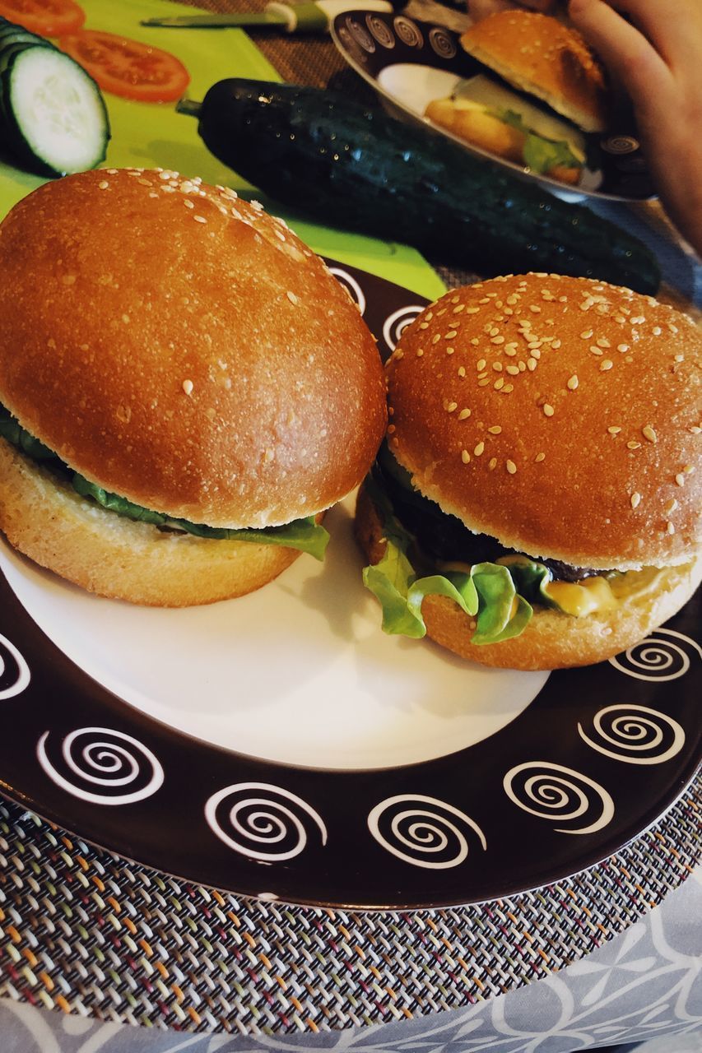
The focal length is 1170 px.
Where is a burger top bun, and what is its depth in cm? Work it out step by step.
Pixel: (555, 419)
Opposite edges: (402, 335), (700, 499)
Span in pixels = √((700 - 402)² + (499 - 335)²) = 340 px
Physical span ≈ 11.3 cm
Depth = focal length · physical span / span in pixels = 1170 · 11.3 / 340 = 38.9 cm
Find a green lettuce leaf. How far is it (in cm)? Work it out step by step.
Pixel: (267, 535)
Opposite edges: (74, 489), (327, 544)
Span in pixels = √((327 - 74)² + (544 - 489)²) = 259 px
Physical span ≈ 8.6 cm
Depth = focal length · physical span / span in pixels = 1170 · 8.6 / 259 = 38.8 cm
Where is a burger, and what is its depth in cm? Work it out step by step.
Pixel: (536, 97)
Opposite edges: (472, 25), (584, 164)
Span in pixels = √((584 - 472)² + (164 - 25)²) = 179 px
Physical span ≈ 9.1 cm
Depth = focal length · physical span / span in pixels = 1170 · 9.1 / 179 = 59.5 cm
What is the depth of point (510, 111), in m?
0.601
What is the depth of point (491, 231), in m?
0.546
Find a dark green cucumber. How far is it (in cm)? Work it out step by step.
Pixel: (406, 183)
Opposite edges: (183, 104), (659, 276)
Span in pixels = √((659 - 183)² + (276 - 104)²) = 506 px
Physical span ≈ 23.1 cm
Depth = focal length · physical span / span in pixels = 1170 · 23.1 / 506 = 53.4 cm
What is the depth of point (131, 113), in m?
0.551
